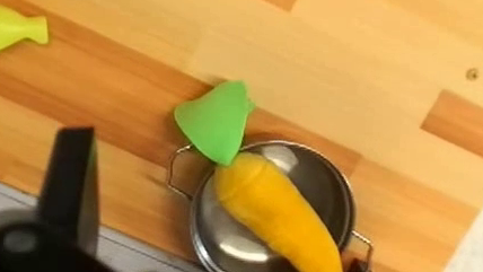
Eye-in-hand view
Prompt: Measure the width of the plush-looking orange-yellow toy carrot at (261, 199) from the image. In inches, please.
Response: 1.3in

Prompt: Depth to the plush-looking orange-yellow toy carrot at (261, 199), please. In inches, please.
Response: 18.9in

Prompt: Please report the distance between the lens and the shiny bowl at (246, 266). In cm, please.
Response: 51.9cm

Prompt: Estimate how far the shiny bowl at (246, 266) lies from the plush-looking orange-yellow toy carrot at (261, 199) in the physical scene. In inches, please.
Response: 2.5in

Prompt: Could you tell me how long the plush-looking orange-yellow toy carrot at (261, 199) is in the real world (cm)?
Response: 9.1cm

